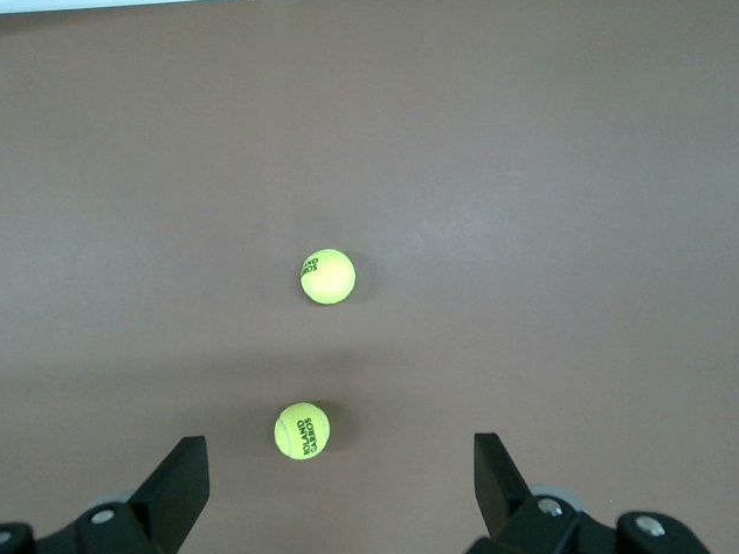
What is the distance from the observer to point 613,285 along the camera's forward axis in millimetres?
590

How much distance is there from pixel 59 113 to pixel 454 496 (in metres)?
0.741

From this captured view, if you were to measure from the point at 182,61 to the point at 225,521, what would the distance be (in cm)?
62.3

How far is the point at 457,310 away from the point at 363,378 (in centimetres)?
15.4

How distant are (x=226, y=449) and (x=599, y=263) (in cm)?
55.2

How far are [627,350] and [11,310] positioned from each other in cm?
82.8

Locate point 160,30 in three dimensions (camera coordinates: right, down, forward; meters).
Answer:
(-0.284, -0.335, 0.610)

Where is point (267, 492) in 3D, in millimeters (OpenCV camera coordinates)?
(-136, 287, 599)

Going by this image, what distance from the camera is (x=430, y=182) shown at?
1.962 feet

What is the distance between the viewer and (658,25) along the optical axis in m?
0.592

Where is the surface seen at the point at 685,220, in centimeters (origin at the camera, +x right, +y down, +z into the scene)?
(41.6, -7.5, 58.8)

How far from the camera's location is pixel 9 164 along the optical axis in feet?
2.012

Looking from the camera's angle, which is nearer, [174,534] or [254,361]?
[174,534]

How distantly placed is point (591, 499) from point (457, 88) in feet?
1.874

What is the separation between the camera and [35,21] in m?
0.615

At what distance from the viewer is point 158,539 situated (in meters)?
0.116

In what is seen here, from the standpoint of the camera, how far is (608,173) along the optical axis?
59.2 centimetres

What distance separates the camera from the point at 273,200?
23.77 inches

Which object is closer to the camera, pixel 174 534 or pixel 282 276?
pixel 174 534

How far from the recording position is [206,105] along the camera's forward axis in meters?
0.607

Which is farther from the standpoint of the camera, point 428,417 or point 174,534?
point 428,417
